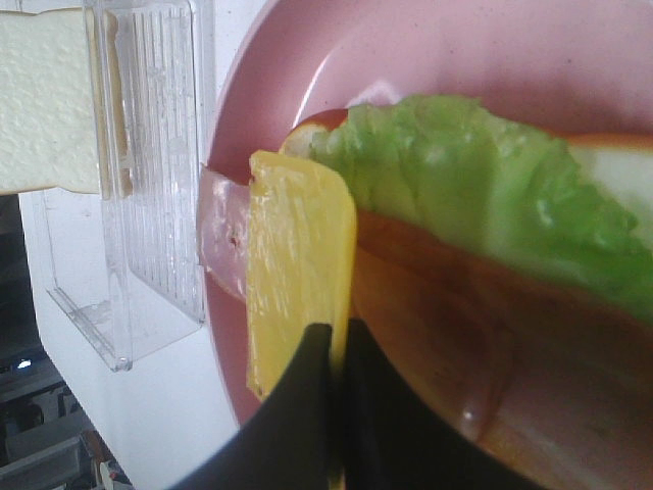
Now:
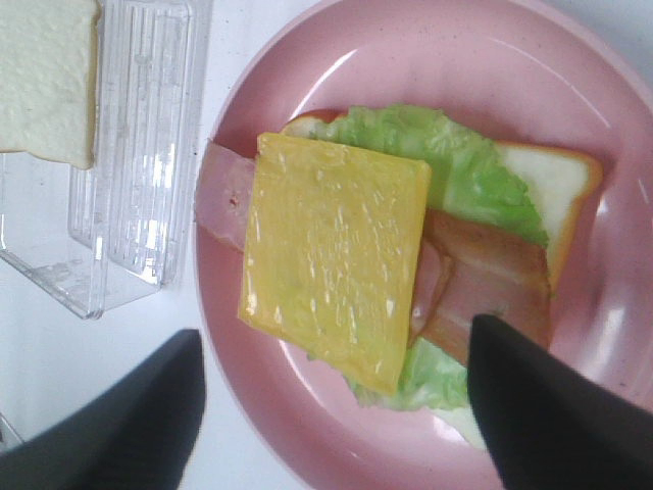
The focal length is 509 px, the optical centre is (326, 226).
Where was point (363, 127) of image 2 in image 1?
[370, 134]
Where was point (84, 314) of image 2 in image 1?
[114, 366]
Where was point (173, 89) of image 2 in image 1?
[187, 101]
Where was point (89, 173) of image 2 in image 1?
[129, 200]
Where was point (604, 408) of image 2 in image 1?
on the gripper
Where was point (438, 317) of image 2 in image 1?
[500, 426]
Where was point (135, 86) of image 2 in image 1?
[154, 102]
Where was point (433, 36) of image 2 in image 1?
out of view
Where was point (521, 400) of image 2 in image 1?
on the gripper
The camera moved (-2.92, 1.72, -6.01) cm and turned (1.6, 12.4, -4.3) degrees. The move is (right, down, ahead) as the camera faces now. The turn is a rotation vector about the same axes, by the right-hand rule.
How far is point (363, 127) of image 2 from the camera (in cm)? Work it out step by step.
In image 1: (370, 134)
Lens distortion: small
Without the rotation = (370, 134) rotated by (-1.6, -12.4, 4.3) degrees = (266, 148)
Disparity in x = 266 - 363 = -97 px
Pixels from centre = 266 - 326 = -60 px
Depth = (focal length * move right - pixels from centre * move ahead) / disparity = (509 * (-2.92) - (-60) * (-6.01)) / (-97) = (-1486.28 - 360.6) / (-97) = -1846.88 / (-97) = 19.0 cm
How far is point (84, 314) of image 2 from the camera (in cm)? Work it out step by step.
In image 1: (114, 366)
Lens distortion: small
Without the rotation = (114, 366) rotated by (-1.6, -12.4, 4.3) degrees = (-46, 378)
Disparity in x = -46 - 84 = -130 px
Pixels from centre = -46 - 326 = -372 px
Depth = (focal length * move right - pixels from centre * move ahead) / disparity = (509 * (-2.92) - (-372) * (-6.01)) / (-130) = (-1486.28 - 2235.72) / (-130) = -3722 / (-130) = 28.6 cm
